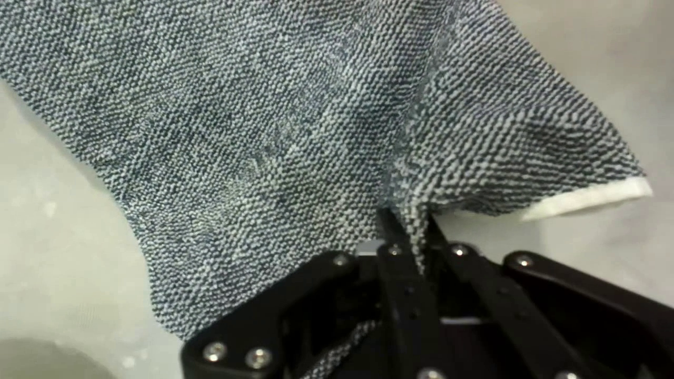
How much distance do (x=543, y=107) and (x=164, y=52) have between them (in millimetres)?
208

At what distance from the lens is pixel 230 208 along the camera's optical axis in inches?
8.11

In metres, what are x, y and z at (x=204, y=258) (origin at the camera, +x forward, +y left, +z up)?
(0.204, 0.071, -0.035)

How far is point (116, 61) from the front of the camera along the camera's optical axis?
232 millimetres

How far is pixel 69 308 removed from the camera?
246 millimetres

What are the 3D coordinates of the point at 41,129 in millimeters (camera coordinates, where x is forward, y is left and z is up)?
(236, 181, 38)

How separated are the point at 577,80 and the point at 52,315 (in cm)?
36.6

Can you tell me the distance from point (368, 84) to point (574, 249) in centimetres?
18.2

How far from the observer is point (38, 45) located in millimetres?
227

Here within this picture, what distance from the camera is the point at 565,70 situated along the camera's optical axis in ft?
0.808

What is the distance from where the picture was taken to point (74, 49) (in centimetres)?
22.9

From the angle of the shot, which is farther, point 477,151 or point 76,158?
point 76,158

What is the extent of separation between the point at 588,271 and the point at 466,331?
0.218 m

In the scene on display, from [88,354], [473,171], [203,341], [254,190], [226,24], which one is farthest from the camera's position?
[88,354]

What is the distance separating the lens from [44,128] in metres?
0.236

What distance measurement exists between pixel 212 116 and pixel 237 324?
163mm

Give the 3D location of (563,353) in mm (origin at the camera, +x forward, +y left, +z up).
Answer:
(74, -43, -31)

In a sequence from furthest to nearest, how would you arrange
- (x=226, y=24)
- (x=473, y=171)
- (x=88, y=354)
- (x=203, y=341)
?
(x=88, y=354) → (x=226, y=24) → (x=473, y=171) → (x=203, y=341)

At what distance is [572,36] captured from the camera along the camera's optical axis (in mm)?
245

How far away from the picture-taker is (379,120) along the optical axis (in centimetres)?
19.4

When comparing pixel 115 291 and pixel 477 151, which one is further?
pixel 115 291

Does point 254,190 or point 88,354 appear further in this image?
point 88,354

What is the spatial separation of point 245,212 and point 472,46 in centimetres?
13.6
